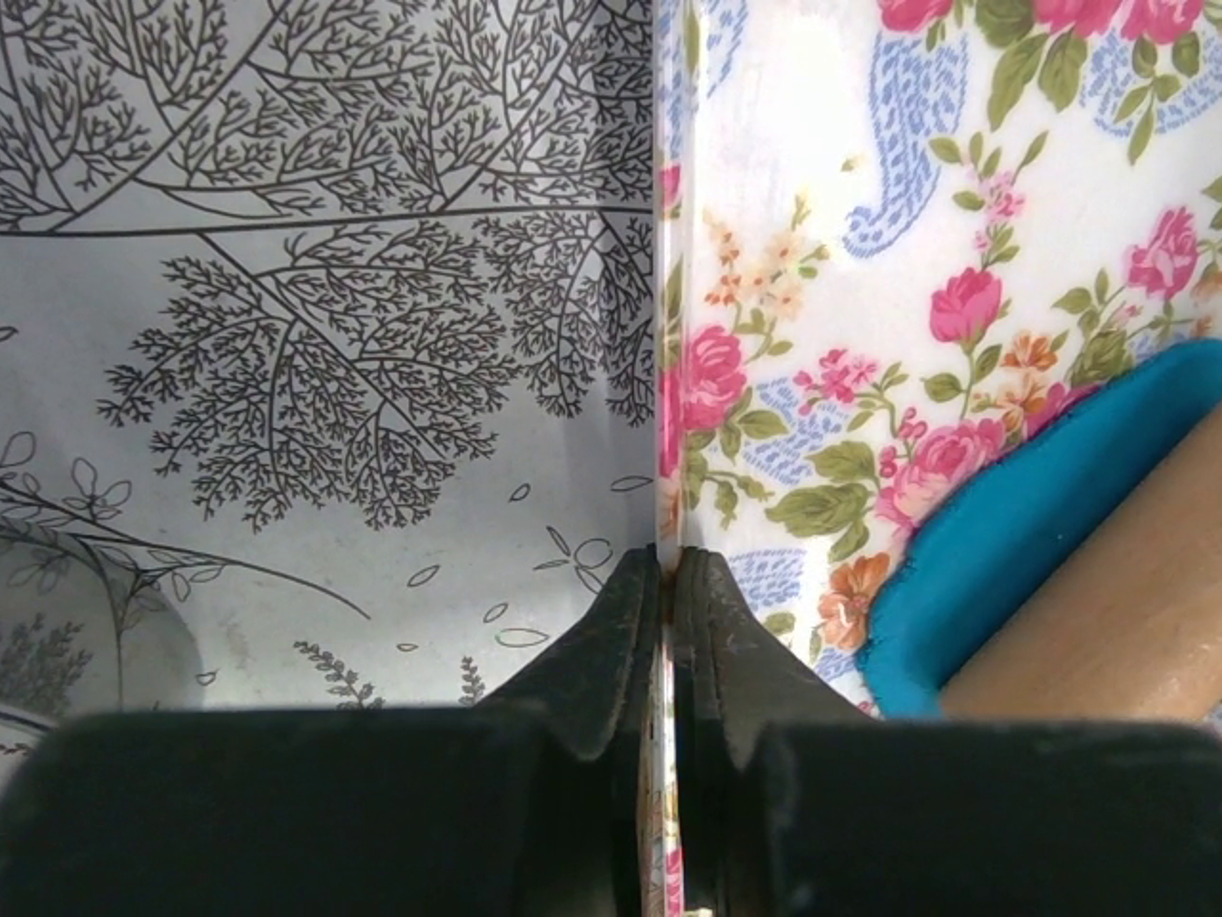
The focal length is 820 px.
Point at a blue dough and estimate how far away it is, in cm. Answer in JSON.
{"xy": [1032, 507], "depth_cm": 17.9}
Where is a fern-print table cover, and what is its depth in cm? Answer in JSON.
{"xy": [997, 191], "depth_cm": 14.1}
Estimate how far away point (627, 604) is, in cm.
10.9
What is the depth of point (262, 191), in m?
0.10
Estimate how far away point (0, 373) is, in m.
0.10
